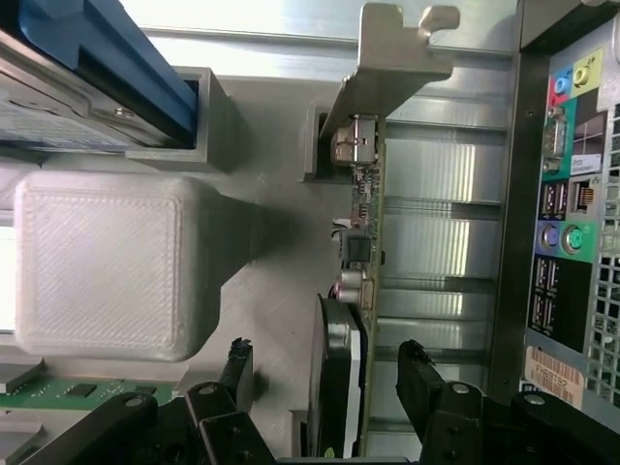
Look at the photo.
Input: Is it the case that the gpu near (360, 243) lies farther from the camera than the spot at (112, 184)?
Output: Yes.
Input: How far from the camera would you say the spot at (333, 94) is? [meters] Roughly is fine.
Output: 0.19 meters.
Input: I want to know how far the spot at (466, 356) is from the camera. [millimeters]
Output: 207 millimeters.
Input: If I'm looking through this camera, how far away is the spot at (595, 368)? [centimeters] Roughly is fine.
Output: 15 centimeters.
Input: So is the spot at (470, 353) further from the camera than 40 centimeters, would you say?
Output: No.
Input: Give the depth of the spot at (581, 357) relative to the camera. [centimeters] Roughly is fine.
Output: 15 centimeters.
